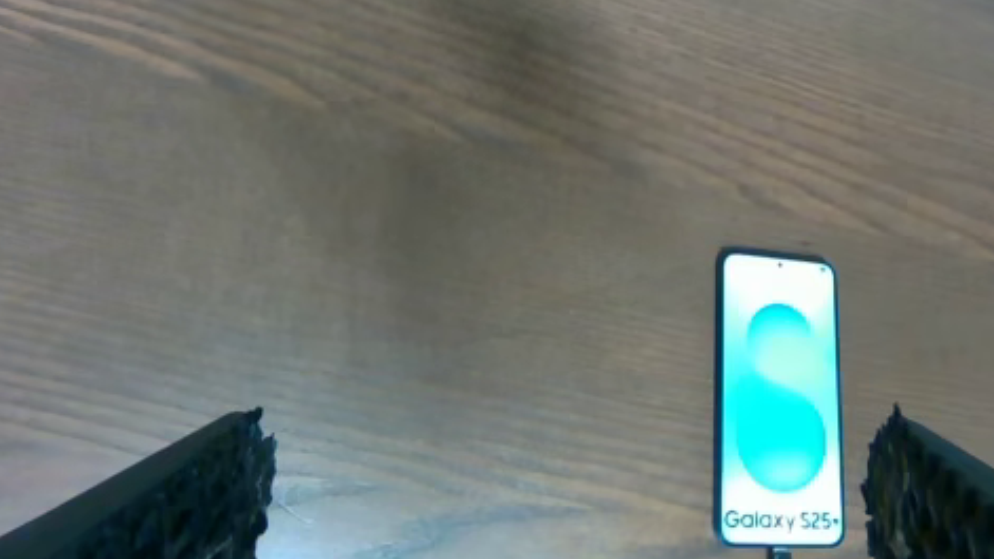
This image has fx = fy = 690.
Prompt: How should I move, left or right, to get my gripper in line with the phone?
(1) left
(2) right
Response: (2)

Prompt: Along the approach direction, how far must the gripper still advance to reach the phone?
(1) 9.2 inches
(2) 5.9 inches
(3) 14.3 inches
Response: (1)

